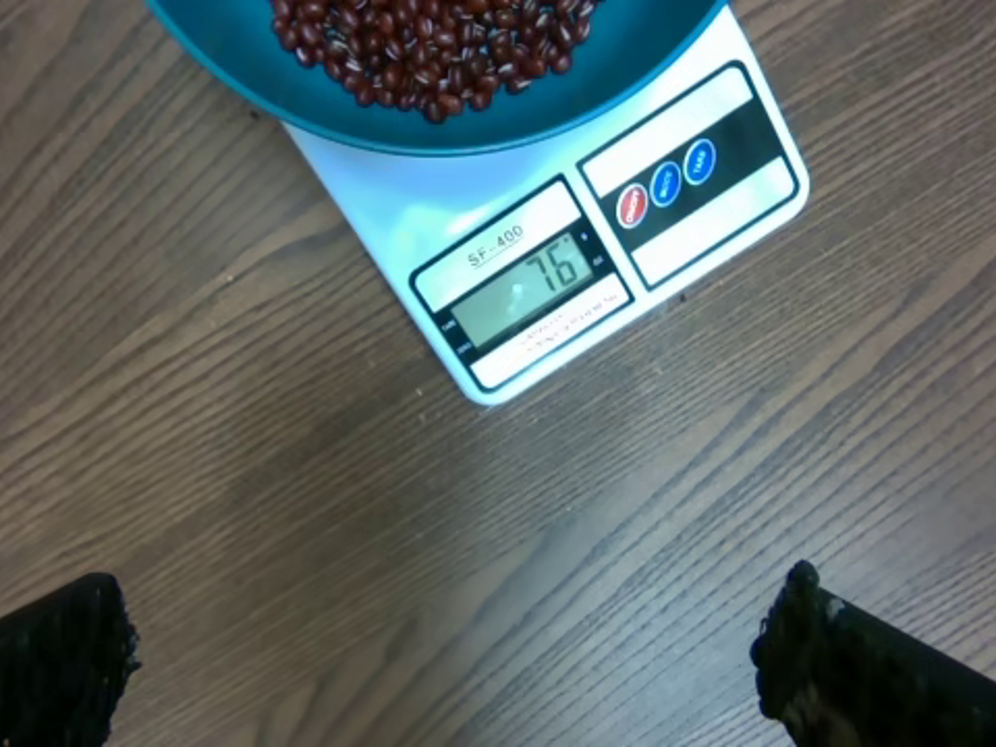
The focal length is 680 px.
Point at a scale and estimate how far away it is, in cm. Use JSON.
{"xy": [536, 239], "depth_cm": 24.8}
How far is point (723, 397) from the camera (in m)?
0.280
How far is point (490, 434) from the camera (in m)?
0.282
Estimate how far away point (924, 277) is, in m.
0.273
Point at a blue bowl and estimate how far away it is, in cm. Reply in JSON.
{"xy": [648, 30], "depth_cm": 18.9}
